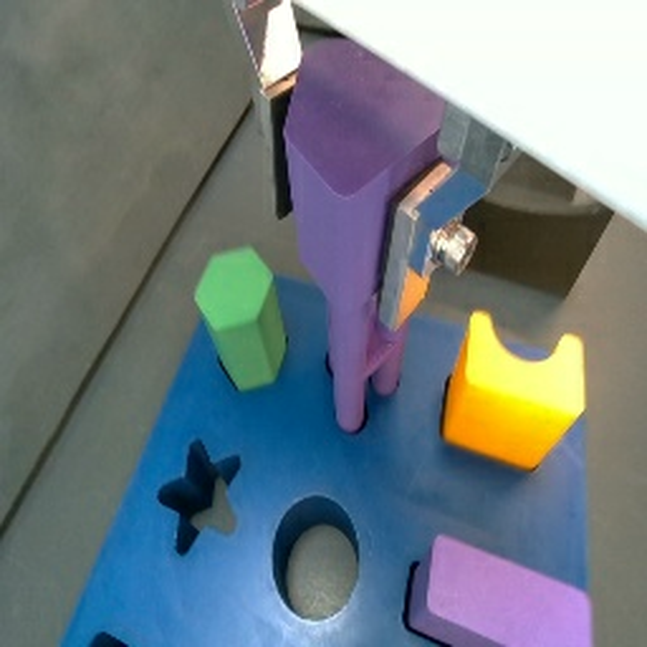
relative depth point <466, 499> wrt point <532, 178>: -5.5 inches
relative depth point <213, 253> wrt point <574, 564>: 6.6 inches
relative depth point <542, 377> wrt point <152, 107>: -7.5 inches
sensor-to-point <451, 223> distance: 5.4 inches
